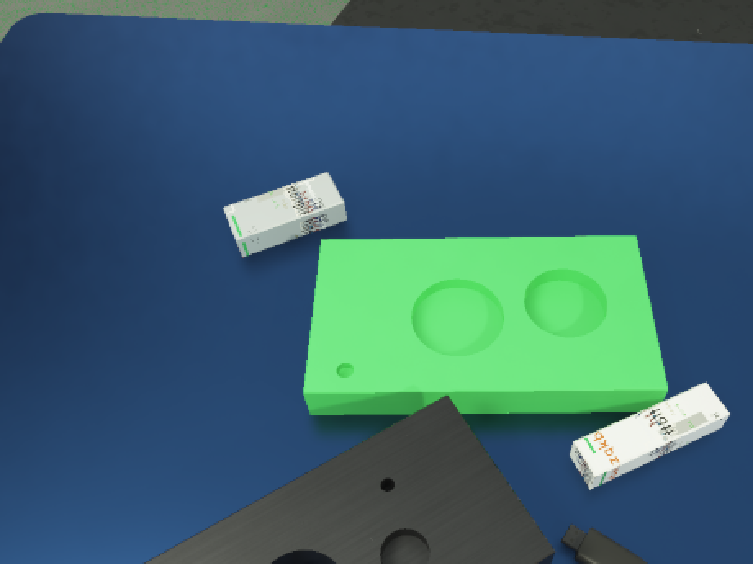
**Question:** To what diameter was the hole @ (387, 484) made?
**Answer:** 0.5 cm

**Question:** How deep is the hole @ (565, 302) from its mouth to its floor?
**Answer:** 0.9 cm

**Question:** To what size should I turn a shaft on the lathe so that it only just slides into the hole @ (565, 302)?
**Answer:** 3.7 cm

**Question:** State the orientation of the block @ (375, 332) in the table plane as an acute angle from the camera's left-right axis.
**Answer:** 3°

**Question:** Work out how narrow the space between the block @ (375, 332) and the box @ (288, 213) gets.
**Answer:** 2.3 cm

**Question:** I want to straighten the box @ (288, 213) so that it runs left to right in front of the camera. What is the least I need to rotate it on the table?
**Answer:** 23°

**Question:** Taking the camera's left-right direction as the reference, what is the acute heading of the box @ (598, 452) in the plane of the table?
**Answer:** 22°

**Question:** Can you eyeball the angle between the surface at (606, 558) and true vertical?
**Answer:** 89°

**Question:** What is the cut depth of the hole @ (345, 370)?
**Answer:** 0.4 cm

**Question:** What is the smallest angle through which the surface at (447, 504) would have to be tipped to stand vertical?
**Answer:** 90°

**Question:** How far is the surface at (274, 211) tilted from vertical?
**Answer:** 90°

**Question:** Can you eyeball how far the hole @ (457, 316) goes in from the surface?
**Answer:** 0.7 cm

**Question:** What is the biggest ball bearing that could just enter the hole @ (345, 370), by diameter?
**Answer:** 0.7 cm

